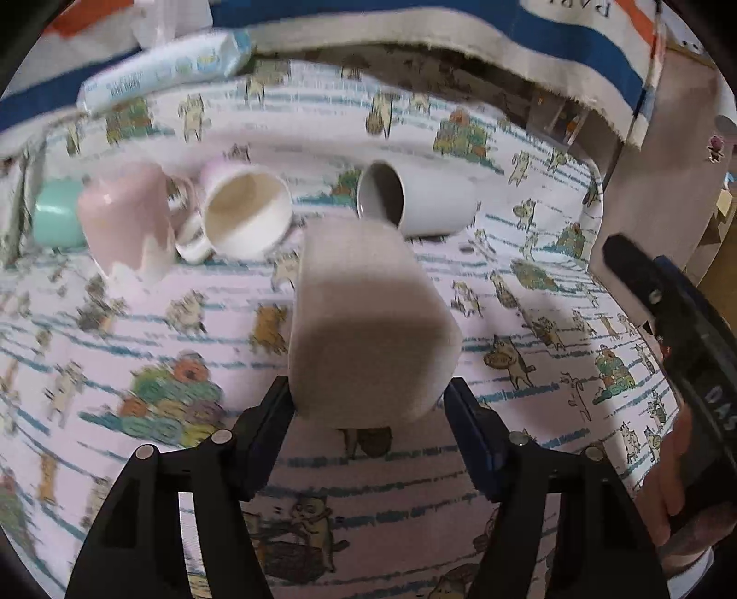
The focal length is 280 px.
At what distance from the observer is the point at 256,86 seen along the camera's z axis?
203mm

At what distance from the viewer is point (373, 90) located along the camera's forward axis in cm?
23.0

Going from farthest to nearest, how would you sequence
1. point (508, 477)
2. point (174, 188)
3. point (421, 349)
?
point (174, 188), point (421, 349), point (508, 477)

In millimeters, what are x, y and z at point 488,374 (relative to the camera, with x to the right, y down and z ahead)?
(87, 48, 186)

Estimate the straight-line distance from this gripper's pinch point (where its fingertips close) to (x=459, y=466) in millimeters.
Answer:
75

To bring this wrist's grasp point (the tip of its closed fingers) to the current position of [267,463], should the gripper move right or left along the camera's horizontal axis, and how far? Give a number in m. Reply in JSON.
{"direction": "left", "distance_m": 0.031}

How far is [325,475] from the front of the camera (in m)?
0.124

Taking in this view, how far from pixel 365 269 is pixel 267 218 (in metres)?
0.179

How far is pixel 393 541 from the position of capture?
103 mm

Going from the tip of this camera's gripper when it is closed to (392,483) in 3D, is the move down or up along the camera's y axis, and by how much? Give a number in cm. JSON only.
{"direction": "down", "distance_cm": 5.6}

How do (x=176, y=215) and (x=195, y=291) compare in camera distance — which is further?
(x=176, y=215)

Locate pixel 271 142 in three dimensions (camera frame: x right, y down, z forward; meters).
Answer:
(-0.098, -0.170, 0.244)

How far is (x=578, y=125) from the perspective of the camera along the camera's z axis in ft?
0.808

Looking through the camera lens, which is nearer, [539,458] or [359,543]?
[539,458]

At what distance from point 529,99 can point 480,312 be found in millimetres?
472

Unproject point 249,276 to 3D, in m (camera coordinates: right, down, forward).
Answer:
(-0.095, -0.026, 0.215)

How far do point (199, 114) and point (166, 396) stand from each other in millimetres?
264

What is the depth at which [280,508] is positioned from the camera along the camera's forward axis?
4.21 inches

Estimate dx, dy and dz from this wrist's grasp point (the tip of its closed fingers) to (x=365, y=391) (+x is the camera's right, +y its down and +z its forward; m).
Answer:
(0.000, -0.004, -0.030)

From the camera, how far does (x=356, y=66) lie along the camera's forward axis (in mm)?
303

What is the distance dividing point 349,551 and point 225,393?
109 millimetres

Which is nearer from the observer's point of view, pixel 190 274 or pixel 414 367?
pixel 414 367

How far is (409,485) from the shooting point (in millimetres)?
126

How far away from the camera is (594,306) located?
296mm

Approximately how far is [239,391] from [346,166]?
254 mm

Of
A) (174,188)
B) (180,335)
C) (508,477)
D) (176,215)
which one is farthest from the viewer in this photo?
(174,188)

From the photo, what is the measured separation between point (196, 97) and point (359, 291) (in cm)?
28.4
